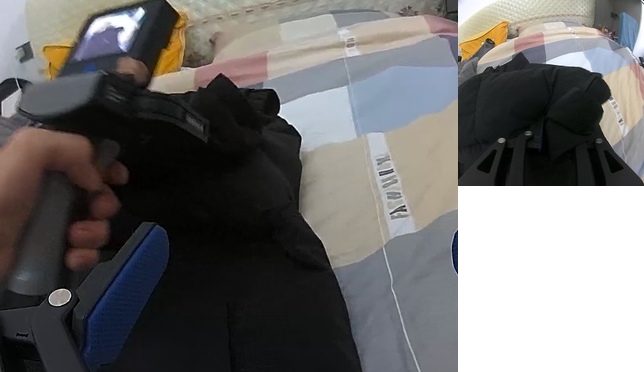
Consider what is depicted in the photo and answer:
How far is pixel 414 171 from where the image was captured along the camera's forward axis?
0.38 meters

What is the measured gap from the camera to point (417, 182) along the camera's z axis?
363 mm

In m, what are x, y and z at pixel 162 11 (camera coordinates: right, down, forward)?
(-0.054, -0.123, 0.224)

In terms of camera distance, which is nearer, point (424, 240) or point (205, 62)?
point (424, 240)

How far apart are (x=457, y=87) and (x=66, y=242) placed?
1.987 feet

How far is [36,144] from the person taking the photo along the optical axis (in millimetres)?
173

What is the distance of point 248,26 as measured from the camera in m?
1.07

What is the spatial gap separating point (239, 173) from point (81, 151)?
17.1cm

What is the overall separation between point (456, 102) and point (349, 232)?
0.32 meters

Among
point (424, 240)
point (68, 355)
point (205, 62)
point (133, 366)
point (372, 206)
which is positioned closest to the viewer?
point (68, 355)

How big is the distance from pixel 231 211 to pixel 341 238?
0.12m

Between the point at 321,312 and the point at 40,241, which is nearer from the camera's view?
the point at 40,241

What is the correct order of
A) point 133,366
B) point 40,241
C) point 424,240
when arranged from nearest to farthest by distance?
point 40,241 < point 133,366 < point 424,240

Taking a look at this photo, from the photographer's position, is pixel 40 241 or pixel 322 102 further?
pixel 322 102

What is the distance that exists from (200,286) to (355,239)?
159mm

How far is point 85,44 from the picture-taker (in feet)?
0.77

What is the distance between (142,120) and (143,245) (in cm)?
10.5

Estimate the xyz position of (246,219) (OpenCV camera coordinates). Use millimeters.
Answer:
(16, 31, 314)

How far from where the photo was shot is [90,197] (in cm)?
20.0

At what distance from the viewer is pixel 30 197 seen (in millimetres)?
170

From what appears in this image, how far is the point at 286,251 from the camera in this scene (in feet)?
1.02

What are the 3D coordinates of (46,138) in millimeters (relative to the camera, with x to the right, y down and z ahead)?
(-107, -22, 177)

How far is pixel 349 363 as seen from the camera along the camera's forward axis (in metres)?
0.20
